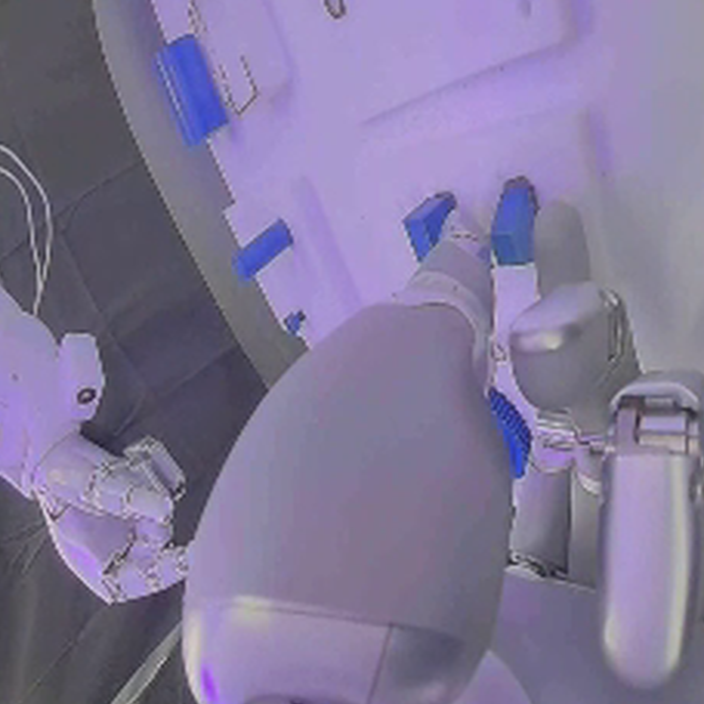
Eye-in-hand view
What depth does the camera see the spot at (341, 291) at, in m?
about 0.282 m
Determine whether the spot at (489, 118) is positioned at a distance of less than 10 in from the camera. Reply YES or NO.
YES
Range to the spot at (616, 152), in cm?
about 9.8 cm
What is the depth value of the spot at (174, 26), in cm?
about 31.5 cm
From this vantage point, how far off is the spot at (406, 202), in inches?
about 7.1 in
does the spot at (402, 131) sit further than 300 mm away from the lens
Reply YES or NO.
NO
